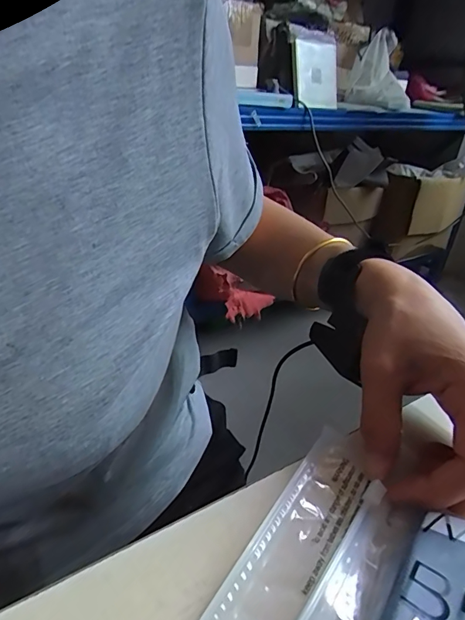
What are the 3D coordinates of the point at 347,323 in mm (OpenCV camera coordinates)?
(81, 9, 293)

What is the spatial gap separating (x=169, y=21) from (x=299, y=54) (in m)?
1.150

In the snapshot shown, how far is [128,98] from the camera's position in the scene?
17.0 cm

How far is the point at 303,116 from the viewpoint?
45.66 inches

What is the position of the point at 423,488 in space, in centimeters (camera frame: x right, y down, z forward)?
(9.0, 8.4, 19.7)

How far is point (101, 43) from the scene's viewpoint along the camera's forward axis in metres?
0.156

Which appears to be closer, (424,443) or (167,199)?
(167,199)

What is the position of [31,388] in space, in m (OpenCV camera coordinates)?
(-0.087, 0.034, 0.181)

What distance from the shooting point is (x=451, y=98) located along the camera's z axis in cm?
148.3

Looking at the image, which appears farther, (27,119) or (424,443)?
(424,443)

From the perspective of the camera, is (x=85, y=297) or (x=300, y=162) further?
(x=300, y=162)

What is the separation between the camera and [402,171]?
63.03 inches

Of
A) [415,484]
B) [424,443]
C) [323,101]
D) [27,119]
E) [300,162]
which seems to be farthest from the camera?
[300,162]

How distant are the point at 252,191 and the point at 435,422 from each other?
194 mm

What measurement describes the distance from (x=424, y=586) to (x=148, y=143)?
20.7 cm

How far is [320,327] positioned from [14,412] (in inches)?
8.76

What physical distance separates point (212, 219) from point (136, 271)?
0.187 feet

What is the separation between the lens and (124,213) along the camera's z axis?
184 mm

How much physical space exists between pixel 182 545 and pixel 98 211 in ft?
0.489

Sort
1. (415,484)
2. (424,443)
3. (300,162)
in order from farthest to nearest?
(300,162)
(424,443)
(415,484)

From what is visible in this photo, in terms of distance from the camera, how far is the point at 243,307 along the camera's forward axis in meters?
1.300

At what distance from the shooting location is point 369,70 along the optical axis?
1379 millimetres

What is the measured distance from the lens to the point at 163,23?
16.9 cm
